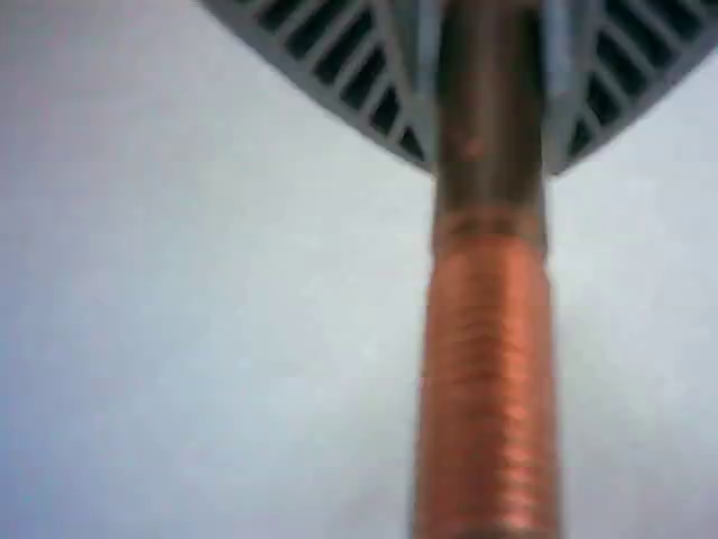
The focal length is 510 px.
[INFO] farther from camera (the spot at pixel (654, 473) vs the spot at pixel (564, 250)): spot at pixel (654, 473)
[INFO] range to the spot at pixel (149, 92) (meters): 0.139
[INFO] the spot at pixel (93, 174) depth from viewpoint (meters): 0.160
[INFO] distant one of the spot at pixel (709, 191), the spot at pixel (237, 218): spot at pixel (237, 218)
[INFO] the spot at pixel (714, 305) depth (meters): 0.142
